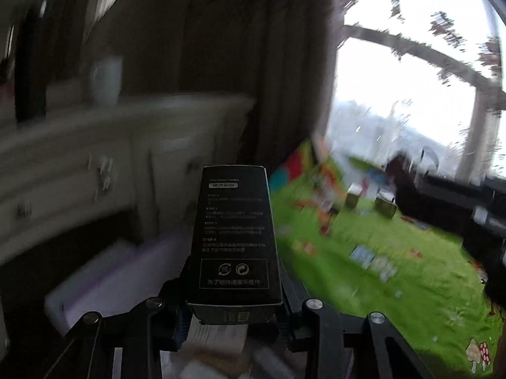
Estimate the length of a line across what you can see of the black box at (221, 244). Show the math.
True span ≈ 3.8 cm
Endpoints: (191, 245), (276, 244)
Apparent span = √((276 - 191)² + (245 - 244)²) = 85 px
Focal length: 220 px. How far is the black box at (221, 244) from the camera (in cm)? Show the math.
Distance = focal length × true span / apparent span = 220 × 3.8 / 85 = 9.8 cm
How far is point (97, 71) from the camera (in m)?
0.28
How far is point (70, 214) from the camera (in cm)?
32.1
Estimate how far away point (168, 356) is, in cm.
24.3
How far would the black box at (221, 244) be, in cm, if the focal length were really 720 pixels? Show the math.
Distance = focal length × true span / apparent span = 720 × 3.8 / 85 = 32.2 cm
